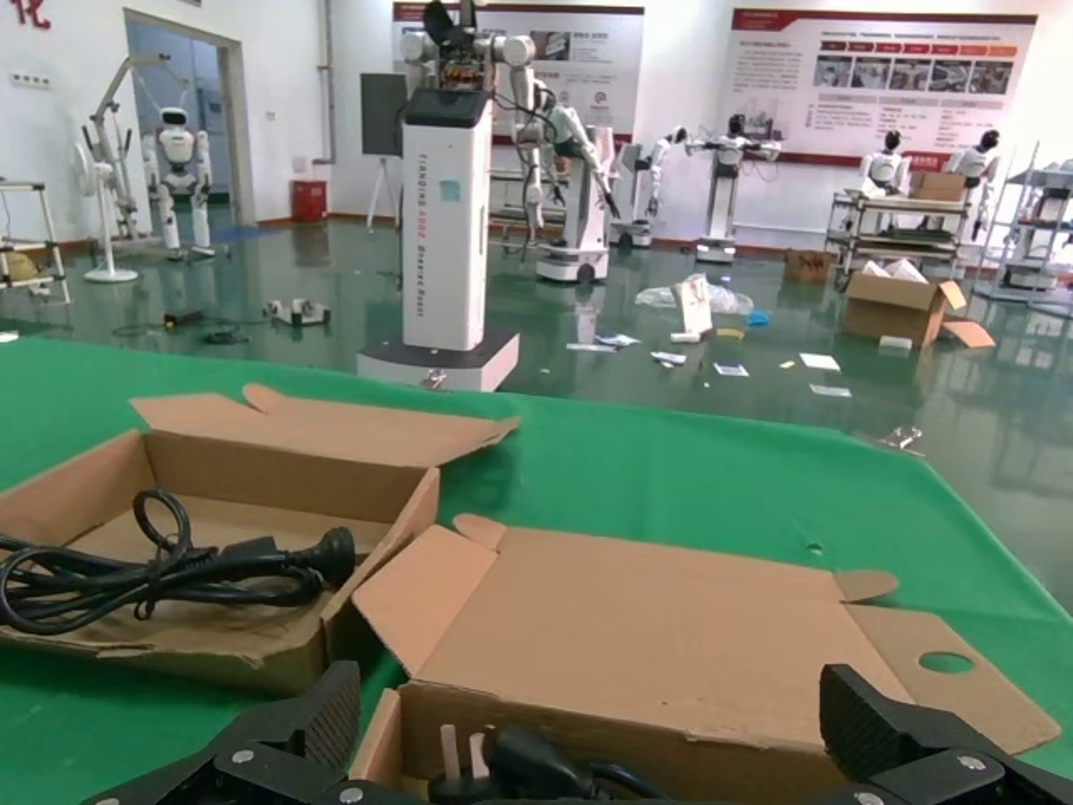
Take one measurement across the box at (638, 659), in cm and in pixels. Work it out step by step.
Real size ≈ 30.6 cm
Opposite edges: (390, 647), (1004, 679)
Size in pixels = √((1004 − 390)² + (679 − 647)²) = 615 px
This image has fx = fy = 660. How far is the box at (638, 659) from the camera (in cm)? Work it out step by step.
Distance from the camera = focal length × real size / size in pixels = 660 × 30.6 / 615 = 32.8 cm
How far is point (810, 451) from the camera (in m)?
0.685
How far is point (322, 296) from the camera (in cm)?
474.9
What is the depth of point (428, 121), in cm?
242.6
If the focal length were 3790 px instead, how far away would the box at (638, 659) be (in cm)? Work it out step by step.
Distance from the camera = focal length × real size / size in pixels = 3790 × 30.6 / 615 = 188.6 cm
